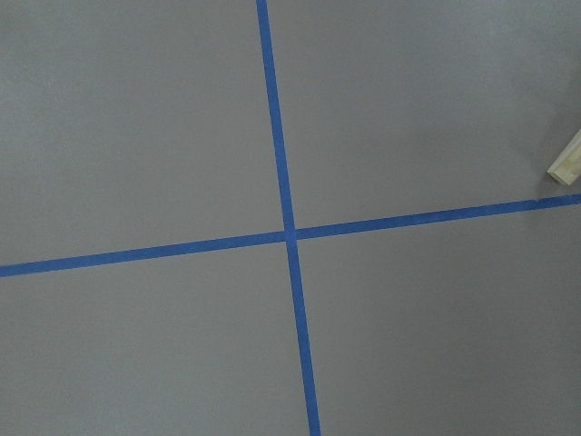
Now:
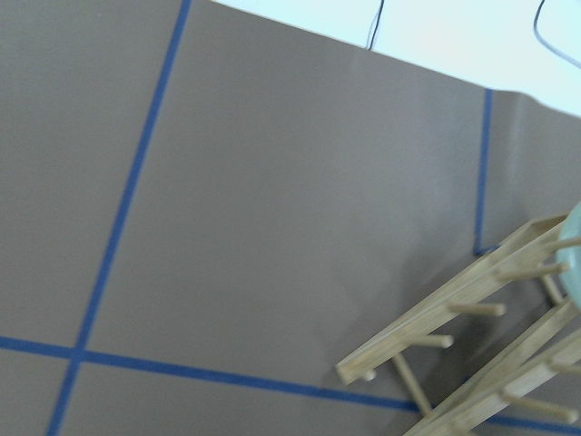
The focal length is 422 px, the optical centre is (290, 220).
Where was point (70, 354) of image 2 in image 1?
[283, 237]
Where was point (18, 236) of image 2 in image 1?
[193, 146]
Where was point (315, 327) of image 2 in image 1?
[511, 140]
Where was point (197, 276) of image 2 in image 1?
[372, 128]
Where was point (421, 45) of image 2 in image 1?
out of view
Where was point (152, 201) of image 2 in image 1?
[299, 68]
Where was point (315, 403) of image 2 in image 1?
[536, 216]
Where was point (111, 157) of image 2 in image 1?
[242, 39]
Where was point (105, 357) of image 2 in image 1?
[316, 230]
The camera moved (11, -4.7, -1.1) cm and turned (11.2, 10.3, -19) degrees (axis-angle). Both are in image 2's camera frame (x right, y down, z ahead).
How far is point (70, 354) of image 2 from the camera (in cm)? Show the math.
In image 1: (283, 237)
Lens distortion: small
Corrected for the turn = (283, 237) rotated by (-11.2, -10.3, 19) degrees = (186, 305)
Shift in x = 186 - 70 = 116 px
Pixels from centre = 186 - 290 = -104 px
Depth = (focal length × move right - pixels from centre × move ahead) / shift = (422 × 11 - (-104) × (-1.1)) / 116 = (4642 - 114.4) / 116 = 4527.6 / 116 = 39.0 cm
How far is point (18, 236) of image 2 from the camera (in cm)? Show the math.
In image 1: (193, 146)
Lens distortion: small
Corrected for the turn = (193, 146) rotated by (-11.2, -10.3, 19) degrees = (131, 185)
Shift in x = 131 - 18 = 113 px
Pixels from centre = 131 - 290 = -159 px
Depth = (focal length × move right - pixels from centre × move ahead) / shift = (422 × 11 - (-159) × (-1.1)) / 113 = (4642 - 174.9) / 113 = 4467.1 / 113 = 39.5 cm
